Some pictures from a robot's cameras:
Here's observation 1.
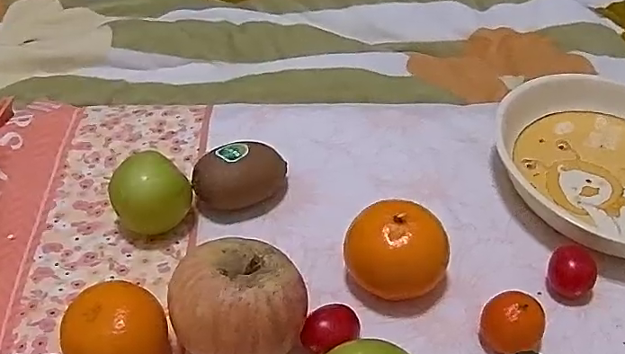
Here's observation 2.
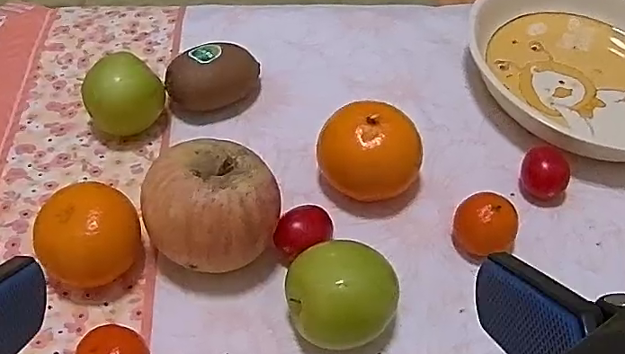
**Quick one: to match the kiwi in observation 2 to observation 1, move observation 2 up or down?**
down

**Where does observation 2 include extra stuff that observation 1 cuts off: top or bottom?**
bottom

